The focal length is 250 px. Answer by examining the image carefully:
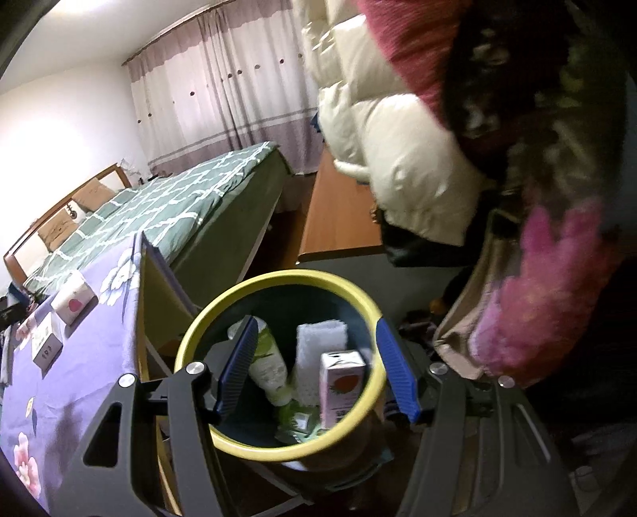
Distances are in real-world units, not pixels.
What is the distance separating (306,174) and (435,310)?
262.1 cm

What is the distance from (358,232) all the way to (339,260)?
0.090m

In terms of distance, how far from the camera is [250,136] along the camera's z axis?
8.351ft

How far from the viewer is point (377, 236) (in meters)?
0.552

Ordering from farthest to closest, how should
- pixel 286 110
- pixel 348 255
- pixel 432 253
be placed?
1. pixel 286 110
2. pixel 348 255
3. pixel 432 253

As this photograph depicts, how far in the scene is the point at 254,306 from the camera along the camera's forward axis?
12.62 inches

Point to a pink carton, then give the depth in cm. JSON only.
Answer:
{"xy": [342, 385], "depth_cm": 27.7}

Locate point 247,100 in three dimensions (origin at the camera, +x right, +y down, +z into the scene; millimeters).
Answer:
(-790, -1832, 2294)

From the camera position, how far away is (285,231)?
6.162ft

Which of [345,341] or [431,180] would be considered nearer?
[431,180]

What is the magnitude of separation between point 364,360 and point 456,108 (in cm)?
27.5

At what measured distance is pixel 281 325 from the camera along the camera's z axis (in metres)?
0.337

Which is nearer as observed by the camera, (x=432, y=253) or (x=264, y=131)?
(x=432, y=253)

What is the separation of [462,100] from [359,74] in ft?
0.366

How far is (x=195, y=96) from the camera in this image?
223.0cm

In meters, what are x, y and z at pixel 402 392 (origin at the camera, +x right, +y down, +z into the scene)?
(0.029, 0.045, 0.071)

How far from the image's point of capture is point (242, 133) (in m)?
2.538

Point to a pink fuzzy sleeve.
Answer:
(537, 298)

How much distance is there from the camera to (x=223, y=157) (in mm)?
1896
